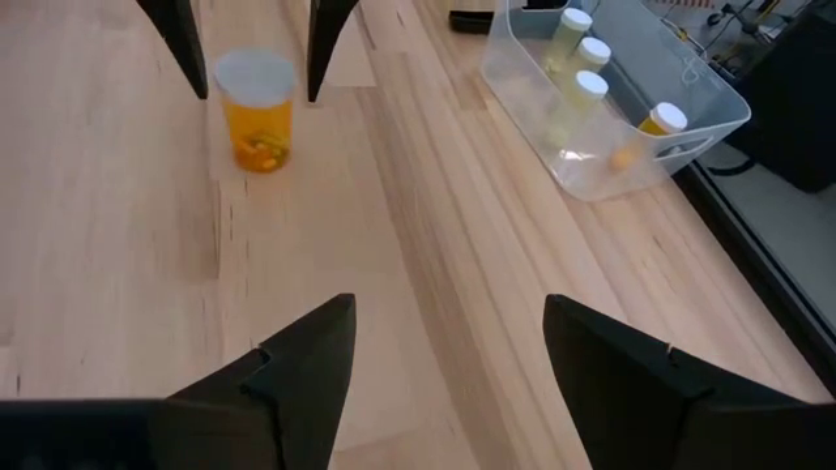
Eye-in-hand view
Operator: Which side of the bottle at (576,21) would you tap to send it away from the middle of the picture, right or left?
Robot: left
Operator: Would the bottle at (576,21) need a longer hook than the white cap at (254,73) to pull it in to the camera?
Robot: yes
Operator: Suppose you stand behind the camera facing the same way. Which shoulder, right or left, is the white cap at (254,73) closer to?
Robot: left
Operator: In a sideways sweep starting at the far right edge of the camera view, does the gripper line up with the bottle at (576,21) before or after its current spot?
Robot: before
